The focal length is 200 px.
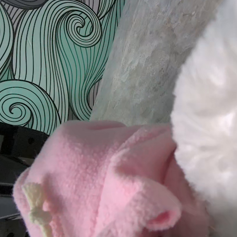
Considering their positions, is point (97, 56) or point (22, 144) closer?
point (22, 144)

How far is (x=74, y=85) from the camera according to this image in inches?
28.99

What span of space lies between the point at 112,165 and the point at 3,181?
12.0cm

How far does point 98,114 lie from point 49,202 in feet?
1.715

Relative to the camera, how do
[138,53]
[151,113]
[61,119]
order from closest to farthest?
[151,113] → [138,53] → [61,119]

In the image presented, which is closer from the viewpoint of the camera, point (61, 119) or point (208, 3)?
point (208, 3)

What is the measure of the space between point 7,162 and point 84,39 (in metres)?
0.595

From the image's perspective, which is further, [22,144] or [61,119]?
[61,119]

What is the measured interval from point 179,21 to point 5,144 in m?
0.313

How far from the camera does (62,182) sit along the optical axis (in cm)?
12.3

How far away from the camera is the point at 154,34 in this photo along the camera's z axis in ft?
1.427

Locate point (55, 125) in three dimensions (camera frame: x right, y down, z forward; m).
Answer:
(-0.187, 0.025, 0.744)

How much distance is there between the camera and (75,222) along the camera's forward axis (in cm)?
11.4

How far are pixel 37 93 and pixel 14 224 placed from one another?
55.0 cm

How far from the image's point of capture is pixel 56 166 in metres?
0.129

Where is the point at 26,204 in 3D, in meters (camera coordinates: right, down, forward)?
(-0.049, 0.047, 0.133)

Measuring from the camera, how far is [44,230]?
12.3cm

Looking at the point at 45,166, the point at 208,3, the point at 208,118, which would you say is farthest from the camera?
the point at 208,3

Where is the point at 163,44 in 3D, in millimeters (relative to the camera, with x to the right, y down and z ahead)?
(91, -137, 392)

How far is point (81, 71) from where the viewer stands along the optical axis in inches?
28.88

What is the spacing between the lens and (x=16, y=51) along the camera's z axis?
681 millimetres

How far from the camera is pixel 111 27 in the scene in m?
0.733

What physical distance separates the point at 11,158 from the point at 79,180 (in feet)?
0.314
